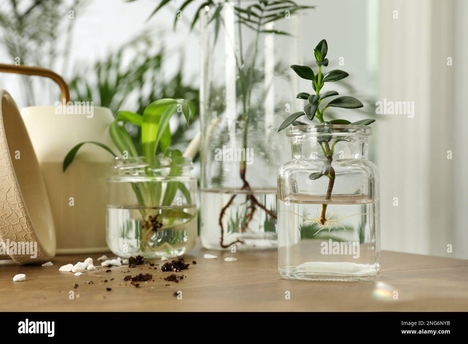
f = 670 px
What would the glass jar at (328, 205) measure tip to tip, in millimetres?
106 millimetres
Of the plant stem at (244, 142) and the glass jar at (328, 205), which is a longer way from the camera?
the plant stem
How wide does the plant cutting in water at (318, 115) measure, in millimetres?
61 millimetres
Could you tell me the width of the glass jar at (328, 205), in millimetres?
68 millimetres
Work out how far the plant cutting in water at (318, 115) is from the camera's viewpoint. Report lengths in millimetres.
464 millimetres
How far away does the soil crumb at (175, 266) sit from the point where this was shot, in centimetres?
50.1 centimetres
